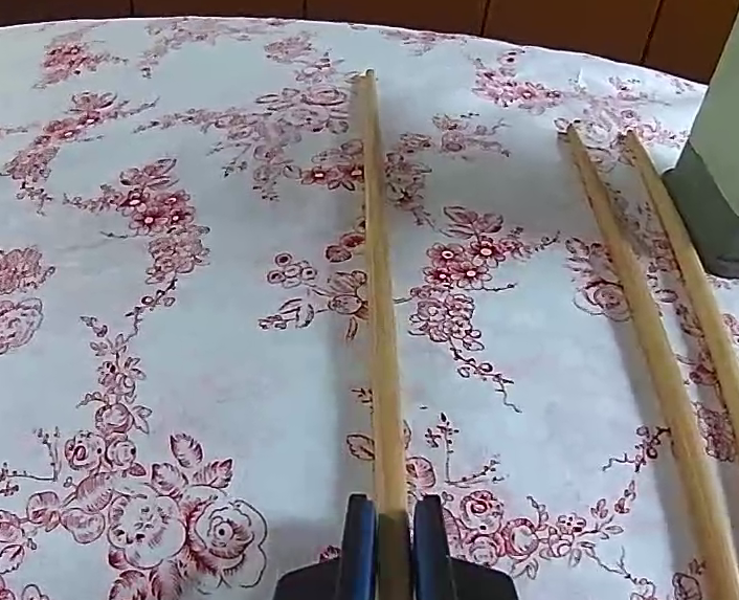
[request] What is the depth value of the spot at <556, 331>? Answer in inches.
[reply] 6.5in
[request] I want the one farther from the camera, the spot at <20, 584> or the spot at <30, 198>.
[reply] The spot at <30, 198>
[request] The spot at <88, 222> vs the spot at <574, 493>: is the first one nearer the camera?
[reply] No
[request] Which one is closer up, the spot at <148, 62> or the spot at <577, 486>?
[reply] The spot at <577, 486>
